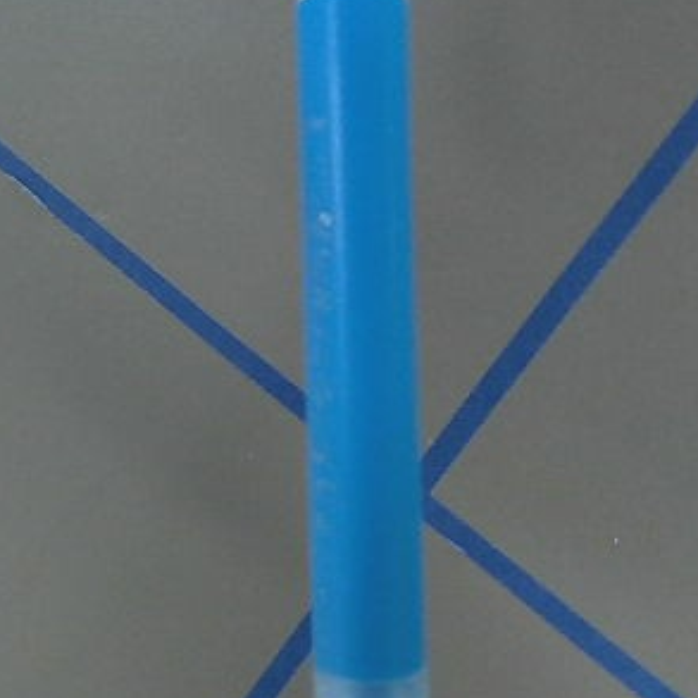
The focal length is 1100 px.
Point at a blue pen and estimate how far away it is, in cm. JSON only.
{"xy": [356, 13], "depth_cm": 17.0}
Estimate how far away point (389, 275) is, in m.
0.173
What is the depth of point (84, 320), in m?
0.486
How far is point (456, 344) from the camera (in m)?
0.407
